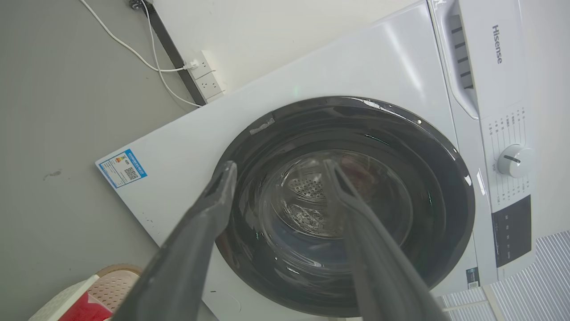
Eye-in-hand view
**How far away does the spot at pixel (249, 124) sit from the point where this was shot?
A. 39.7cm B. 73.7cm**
A

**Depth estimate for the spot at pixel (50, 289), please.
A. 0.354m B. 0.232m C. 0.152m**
A

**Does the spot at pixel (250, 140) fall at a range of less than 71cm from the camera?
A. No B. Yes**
B

